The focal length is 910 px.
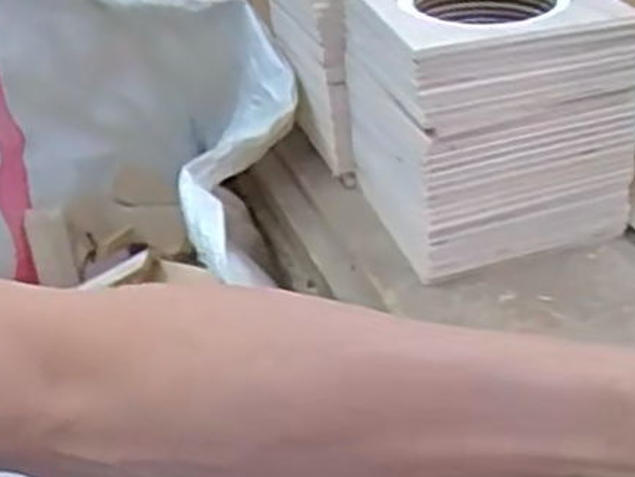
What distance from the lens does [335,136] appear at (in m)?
0.581

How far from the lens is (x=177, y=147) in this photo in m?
0.781

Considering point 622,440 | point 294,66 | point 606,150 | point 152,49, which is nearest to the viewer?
point 622,440

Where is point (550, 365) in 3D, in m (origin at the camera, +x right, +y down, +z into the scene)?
(0.068, 0.037, 0.258)

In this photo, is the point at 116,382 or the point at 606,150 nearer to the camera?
the point at 116,382

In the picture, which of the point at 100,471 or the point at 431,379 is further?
the point at 100,471

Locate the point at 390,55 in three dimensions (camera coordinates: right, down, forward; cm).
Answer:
(3.8, -9.5, 46.8)

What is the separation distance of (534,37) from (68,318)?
25.5 centimetres

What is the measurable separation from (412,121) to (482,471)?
0.219m

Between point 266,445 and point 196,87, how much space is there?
1.574ft

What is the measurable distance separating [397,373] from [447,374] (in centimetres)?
1.6

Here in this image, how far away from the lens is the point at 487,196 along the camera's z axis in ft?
1.527

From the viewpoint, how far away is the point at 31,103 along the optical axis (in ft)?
2.443

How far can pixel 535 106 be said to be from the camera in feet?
1.460

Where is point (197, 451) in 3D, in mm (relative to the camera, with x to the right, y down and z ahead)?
(-37, 68, 300)

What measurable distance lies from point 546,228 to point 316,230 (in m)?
0.160

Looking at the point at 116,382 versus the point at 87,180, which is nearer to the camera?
the point at 116,382

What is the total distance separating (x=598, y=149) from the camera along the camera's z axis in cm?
47.1

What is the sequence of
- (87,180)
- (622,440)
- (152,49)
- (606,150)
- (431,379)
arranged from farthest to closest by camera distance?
(87,180)
(152,49)
(606,150)
(431,379)
(622,440)

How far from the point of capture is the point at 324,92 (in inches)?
22.64

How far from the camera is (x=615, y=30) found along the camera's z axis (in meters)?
0.435

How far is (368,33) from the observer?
0.500 meters

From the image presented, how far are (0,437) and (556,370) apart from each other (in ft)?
0.588
